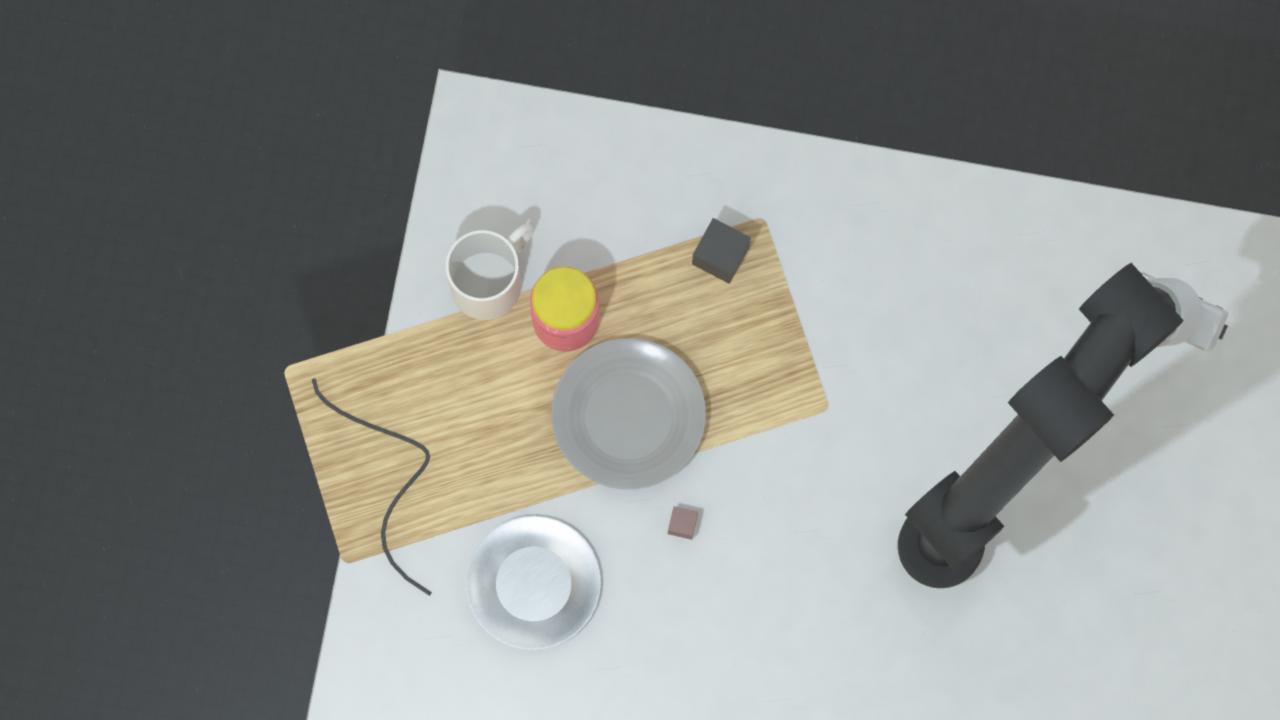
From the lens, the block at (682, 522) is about 3.72 m away.
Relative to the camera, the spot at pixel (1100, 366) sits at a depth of 3.34 m.
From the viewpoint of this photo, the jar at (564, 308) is 3.68 m away.
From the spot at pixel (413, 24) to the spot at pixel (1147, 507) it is 1.32 m.
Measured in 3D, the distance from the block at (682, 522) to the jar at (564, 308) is 0.27 m.
